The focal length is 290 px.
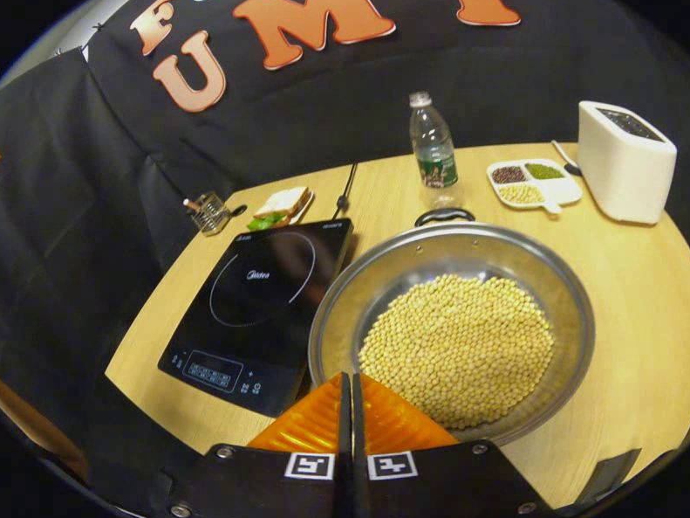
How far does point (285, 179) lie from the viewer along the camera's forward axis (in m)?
0.80

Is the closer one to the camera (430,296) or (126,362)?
(430,296)

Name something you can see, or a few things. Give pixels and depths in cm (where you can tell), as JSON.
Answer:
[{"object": "induction cooktop", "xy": [258, 301], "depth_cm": 35.3}, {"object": "table", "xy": [643, 301]}, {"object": "pot", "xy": [452, 328], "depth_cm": 26.3}]

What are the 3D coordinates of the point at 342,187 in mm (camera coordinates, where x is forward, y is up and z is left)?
(625, 187, 6)

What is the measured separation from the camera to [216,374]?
0.924 feet

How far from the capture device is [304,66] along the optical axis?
54.4 centimetres

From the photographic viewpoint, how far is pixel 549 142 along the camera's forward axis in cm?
53.6

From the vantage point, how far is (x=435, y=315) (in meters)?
0.28

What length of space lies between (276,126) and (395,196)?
1.441ft

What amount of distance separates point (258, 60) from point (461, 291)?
2.482 ft

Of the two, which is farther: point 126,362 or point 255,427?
point 126,362

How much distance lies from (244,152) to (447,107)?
0.60 meters

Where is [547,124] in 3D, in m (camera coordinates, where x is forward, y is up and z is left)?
(0.499, 0.393, -0.523)

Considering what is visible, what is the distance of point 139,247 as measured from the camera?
2.986ft

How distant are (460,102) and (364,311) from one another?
0.61 meters

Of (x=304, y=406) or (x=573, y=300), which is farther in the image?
(x=573, y=300)

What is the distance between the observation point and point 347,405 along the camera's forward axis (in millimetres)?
103

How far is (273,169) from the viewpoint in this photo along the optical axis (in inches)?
31.89
